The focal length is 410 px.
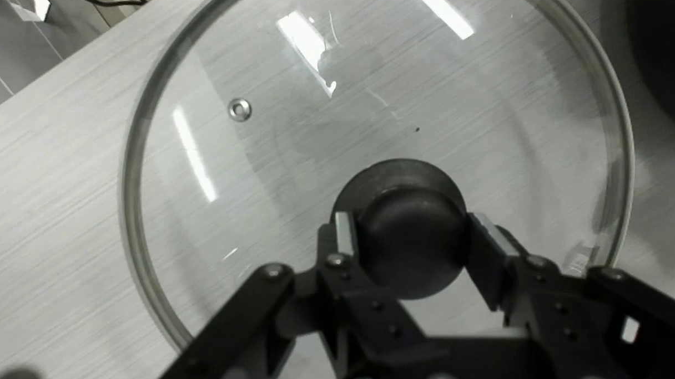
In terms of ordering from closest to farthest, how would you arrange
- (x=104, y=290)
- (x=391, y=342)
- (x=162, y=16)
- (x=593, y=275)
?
(x=391, y=342), (x=593, y=275), (x=162, y=16), (x=104, y=290)

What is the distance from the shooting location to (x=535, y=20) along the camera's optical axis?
0.281 m

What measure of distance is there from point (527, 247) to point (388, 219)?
202mm

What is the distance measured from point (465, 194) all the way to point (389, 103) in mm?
87

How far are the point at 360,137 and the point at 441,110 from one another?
6.0 cm

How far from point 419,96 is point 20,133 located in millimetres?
267

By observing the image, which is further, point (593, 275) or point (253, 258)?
point (253, 258)

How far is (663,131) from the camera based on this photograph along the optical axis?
29.7 centimetres

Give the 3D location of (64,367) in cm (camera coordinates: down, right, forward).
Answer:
(13.2, -20.2, 29.9)

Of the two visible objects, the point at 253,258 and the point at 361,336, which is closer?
the point at 361,336

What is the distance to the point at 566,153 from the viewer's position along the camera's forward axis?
0.299 metres

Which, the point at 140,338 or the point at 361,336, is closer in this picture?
the point at 361,336

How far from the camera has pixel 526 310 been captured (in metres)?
0.104

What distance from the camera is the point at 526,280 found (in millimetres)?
117

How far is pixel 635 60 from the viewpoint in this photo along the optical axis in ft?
0.885

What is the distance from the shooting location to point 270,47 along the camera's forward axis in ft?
0.883

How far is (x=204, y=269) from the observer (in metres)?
0.293

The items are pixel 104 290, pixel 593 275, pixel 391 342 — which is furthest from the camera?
pixel 104 290

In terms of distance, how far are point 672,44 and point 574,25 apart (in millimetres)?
108

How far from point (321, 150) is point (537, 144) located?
15.7cm

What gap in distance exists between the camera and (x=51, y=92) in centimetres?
26.3

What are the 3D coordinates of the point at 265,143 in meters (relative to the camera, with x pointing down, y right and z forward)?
(-0.032, -0.050, 0.281)

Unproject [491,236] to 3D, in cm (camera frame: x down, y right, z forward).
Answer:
(1.7, 5.5, 14.5)
